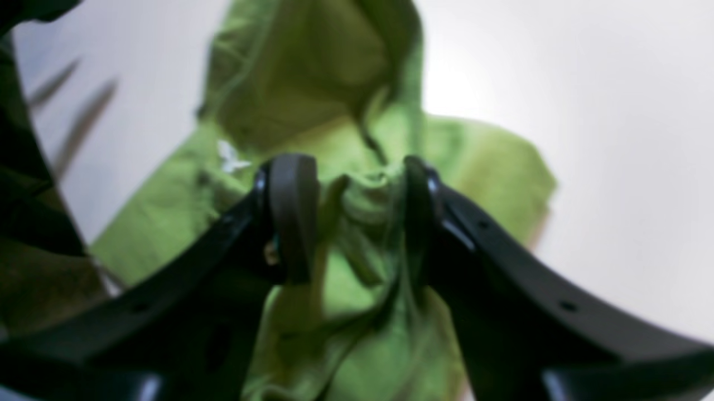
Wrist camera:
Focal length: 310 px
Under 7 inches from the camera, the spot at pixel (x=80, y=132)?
no
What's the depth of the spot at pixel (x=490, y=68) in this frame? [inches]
about 7.9 inches
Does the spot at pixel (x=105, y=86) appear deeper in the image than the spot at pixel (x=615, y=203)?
yes
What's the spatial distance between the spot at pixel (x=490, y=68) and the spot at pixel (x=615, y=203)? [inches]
about 4.3 inches
